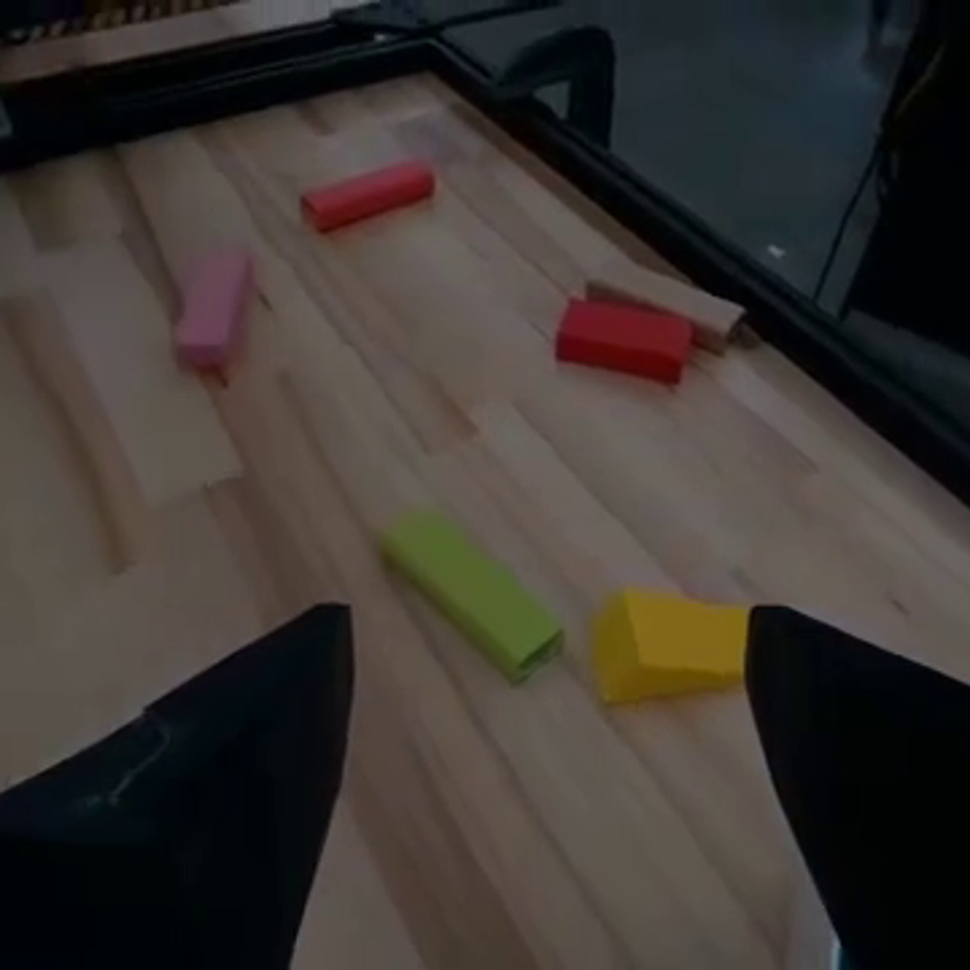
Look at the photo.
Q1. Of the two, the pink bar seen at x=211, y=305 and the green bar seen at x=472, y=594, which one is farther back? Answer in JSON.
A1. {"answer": "pink bar"}

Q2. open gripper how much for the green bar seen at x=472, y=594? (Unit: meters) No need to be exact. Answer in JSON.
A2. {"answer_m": 0.03}

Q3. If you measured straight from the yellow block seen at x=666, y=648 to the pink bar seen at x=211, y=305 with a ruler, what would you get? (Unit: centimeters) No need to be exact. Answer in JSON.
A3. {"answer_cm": 27}

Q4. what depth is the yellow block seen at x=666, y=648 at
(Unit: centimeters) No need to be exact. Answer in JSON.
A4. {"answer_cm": 29}

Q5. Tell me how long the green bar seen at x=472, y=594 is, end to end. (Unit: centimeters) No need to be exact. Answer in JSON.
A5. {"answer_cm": 8}

